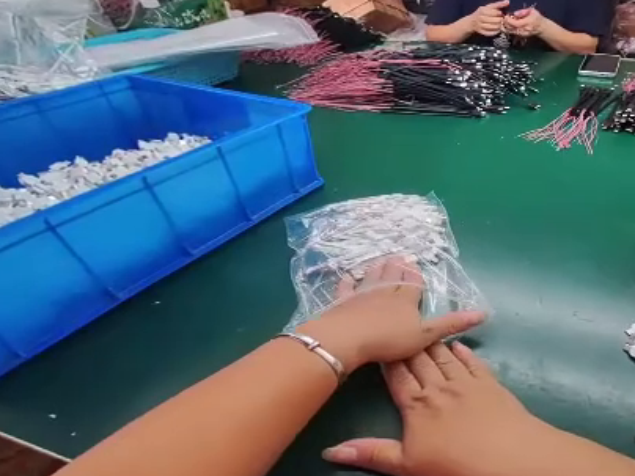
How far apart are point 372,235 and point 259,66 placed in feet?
2.715

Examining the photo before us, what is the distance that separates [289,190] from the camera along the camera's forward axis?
600 mm

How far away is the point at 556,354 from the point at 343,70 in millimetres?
725

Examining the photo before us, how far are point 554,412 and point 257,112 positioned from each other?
0.660 m

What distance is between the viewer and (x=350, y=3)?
2.539m

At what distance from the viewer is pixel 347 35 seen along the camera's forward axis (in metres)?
1.165

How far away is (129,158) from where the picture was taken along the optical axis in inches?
25.53

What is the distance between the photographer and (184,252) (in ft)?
1.737

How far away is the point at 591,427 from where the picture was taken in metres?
0.632

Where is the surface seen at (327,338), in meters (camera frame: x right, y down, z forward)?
(0.009, 0.086, 0.337)

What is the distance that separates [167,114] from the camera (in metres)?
0.712

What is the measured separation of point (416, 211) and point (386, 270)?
10.9 centimetres

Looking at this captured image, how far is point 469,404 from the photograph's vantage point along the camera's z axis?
306 mm

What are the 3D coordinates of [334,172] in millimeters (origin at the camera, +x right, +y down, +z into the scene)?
(26, -122, 705)

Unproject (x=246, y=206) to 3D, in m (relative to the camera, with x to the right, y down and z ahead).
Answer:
(-0.069, -0.045, 0.565)

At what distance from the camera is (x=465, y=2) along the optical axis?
1.101 m
